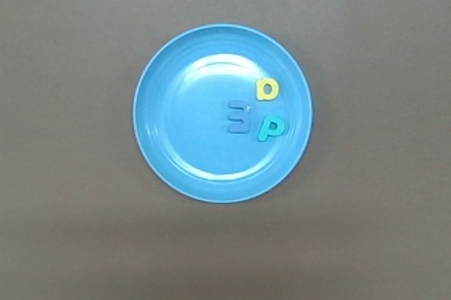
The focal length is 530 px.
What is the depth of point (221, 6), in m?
0.583
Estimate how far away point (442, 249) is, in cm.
61.9
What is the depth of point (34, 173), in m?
0.613
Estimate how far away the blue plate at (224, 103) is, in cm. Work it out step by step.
Real size: about 19.7 cm
Edges: (133, 113), (312, 113)
Size in the image = 312 - 133 = 179 px
Distance from the camera = focal length * real size / size in the image = 530 * 19.7 / 179 = 58.3 cm
